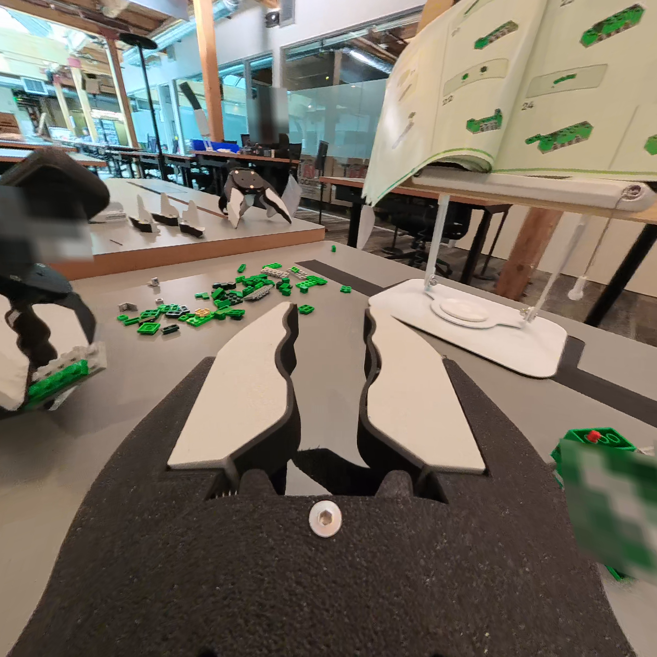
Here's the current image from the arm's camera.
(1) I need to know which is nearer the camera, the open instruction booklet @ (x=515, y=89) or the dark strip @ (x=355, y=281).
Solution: The open instruction booklet.
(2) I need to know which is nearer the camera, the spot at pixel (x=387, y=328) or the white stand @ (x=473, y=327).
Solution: The spot at pixel (x=387, y=328).
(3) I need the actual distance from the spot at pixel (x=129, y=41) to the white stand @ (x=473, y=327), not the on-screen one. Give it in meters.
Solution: 5.066 meters.
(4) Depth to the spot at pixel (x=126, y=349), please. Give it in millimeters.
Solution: 263 millimeters.
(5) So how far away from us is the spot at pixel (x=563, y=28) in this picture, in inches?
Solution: 9.6 inches.
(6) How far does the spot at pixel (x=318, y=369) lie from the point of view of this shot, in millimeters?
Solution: 260 millimeters.
